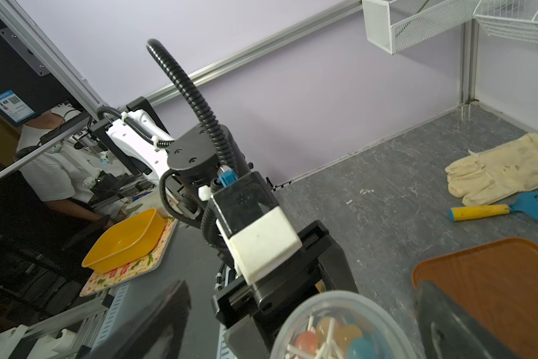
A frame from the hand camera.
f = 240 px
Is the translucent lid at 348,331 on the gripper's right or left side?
right
